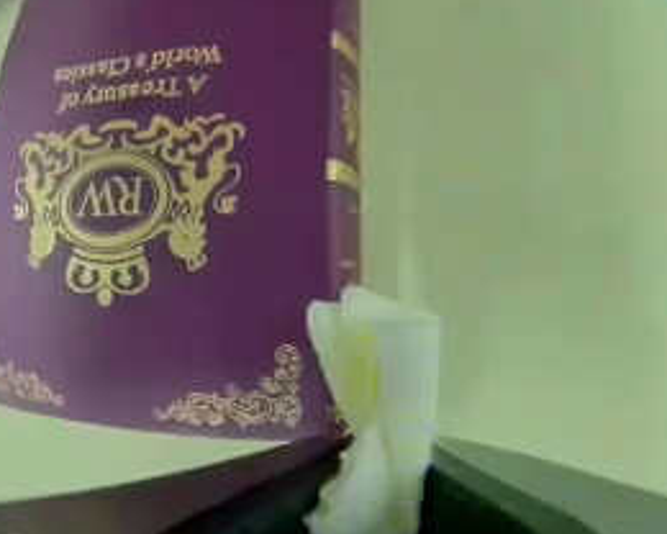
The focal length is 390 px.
- So how far away from us is the book located at <152, 173> in this picture (cm)? A rough figure will do. Leave out the unit.
= 13
- What is the Euclidean distance between the book located at <152, 173> and the table located at <578, 111> (cm)? A rough figure will do. Leave out the unit.
= 19
- depth check: point <252, 180> vs point <506, 83>, which is farther
= point <506, 83>
- Find the distance between the table located at <578, 111> and the camera. Give it in cm. A rough figure will do. Leave out the unit.
= 15
- What's the z-distance of point <383, 26> from the camera (cm)? A rough figure will do. Leave out the unit.
= 16
